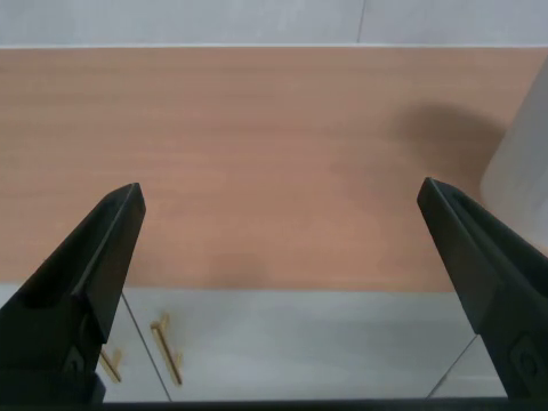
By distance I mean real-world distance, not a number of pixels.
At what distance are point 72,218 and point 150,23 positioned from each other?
0.539 metres

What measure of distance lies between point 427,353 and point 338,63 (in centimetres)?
55.1

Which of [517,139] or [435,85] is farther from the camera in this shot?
[435,85]

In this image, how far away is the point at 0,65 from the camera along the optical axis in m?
0.716

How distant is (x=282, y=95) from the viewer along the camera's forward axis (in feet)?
2.122

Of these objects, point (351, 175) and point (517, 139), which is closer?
point (517, 139)

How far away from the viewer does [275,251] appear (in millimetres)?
392

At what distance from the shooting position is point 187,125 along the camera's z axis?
0.567 meters

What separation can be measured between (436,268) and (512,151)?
142 mm

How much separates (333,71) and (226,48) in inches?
9.60

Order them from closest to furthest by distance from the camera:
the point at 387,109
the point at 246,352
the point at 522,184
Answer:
the point at 522,184 → the point at 246,352 → the point at 387,109

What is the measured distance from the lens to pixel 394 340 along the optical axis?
45.9cm

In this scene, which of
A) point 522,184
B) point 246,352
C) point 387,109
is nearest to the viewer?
point 522,184

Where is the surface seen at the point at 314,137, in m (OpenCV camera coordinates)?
(0.059, -0.101, 0.553)

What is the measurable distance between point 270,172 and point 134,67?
0.418 m

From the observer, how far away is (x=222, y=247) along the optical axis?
1.290 ft

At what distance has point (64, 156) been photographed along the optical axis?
0.500 m

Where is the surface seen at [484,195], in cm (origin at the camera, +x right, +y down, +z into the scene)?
(24.2, -1.1, 43.7)

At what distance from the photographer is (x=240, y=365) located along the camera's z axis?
0.519m

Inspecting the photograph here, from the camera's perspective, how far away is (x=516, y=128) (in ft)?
1.248

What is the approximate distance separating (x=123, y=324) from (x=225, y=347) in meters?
0.130

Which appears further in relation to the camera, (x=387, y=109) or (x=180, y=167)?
(x=387, y=109)

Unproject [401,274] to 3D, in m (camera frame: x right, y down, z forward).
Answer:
(0.127, 0.069, 0.376)
